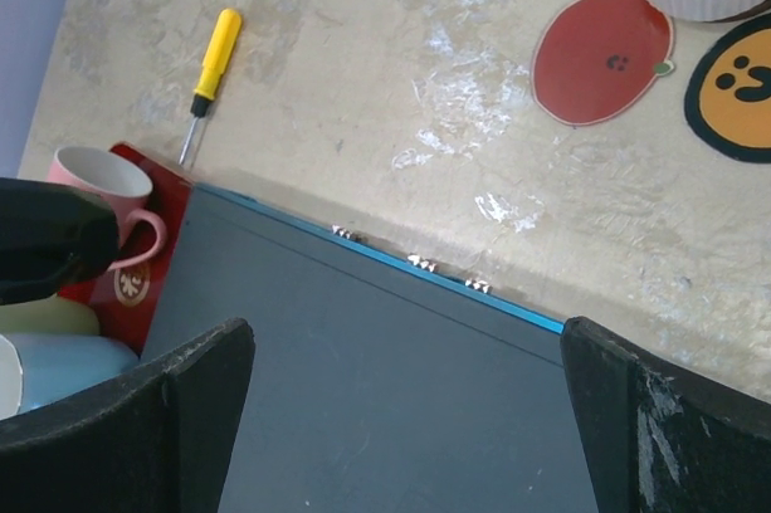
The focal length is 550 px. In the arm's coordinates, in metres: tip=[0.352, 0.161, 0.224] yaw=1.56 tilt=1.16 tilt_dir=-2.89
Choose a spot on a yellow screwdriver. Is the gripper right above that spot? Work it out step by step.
Yellow screwdriver: at (227, 32)
Where the gripper would land: (582, 352)
Offset right in the image: about -0.286 m
Offset up in the image: about 0.288 m
Image right, in the arm's axes = (cos(yaw), sin(yaw)) = (cos(1.56), sin(1.56)) = (0.011, 1.000)
Image up, in the arm's axes = (-sin(yaw), cos(yaw)) = (-1.000, 0.011)
Move = offset right * image right + offset up * image up = -0.286 * (0.011, 1.000) + 0.288 * (-1.000, 0.011) = (-0.291, -0.283) m
Target = tip + move = (0.352, 0.161) + (-0.291, -0.283) = (0.061, -0.122) m
Length of the move = sqrt((-0.291)^2 + (-0.283)^2) = 0.406 m
Lined up (within 0.02 m)? 0.406 >= 0.02, so no
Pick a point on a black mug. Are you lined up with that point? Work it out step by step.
Black mug: at (23, 233)
Where the gripper would land: (582, 352)
Offset right in the image: about -0.319 m
Offset up in the image: about 0.079 m
Image right, in the arm's axes = (cos(yaw), sin(yaw)) = (cos(1.56), sin(1.56)) = (0.011, 1.000)
Image up, in the arm's axes = (-sin(yaw), cos(yaw)) = (-1.000, 0.011)
Move = offset right * image right + offset up * image up = -0.319 * (0.011, 1.000) + 0.079 * (-1.000, 0.011) = (-0.083, -0.318) m
Target = tip + move = (0.352, 0.161) + (-0.083, -0.318) = (0.269, -0.157) m
Length of the move = sqrt((-0.083)^2 + (-0.318)^2) = 0.329 m
Lined up (within 0.02 m)? 0.329 >= 0.02, so no
